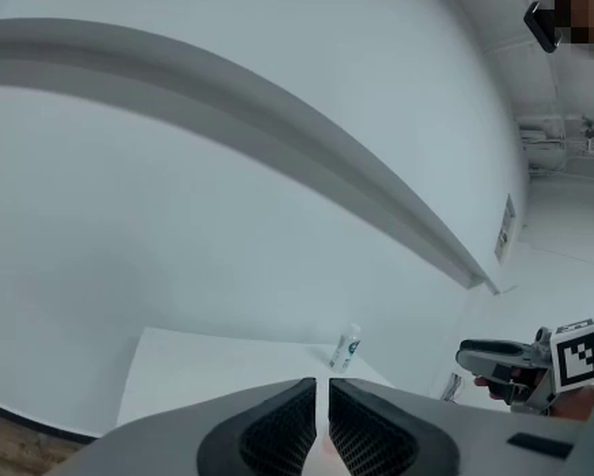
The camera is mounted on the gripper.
Input: Need depth of the point at x=408, y=233 from the camera.
[A] 1896 mm
[B] 489 mm
[C] 963 mm
[D] 3734 mm
Output: C
Input: Estimate the real-world distance between the point at x=408, y=233 and the point at x=196, y=255.
[A] 570 mm
[B] 1560 mm
[C] 943 mm
Output: C
Input: whether the point at x=434, y=238 is farther from the viewer than the point at x=435, y=155
[A] Yes
[B] No
Output: A
Input: camera to the point at x=189, y=240 distance pls
[A] 596 mm
[B] 1222 mm
Output: A
Input: Judging from the image, how far is the point at x=336, y=117 from the point at x=394, y=401?
[A] 3068 mm
[B] 658 mm
[C] 1099 mm
[D] 1836 mm
Output: B
Input: what is distance of the point at x=336, y=117 to the camera
[A] 282 mm
[B] 565 mm
[C] 140 mm
Output: B
Input: Given the point at x=196, y=255 and the point at x=394, y=401, return the one closer to the camera.
[A] the point at x=196, y=255
[B] the point at x=394, y=401
Output: B
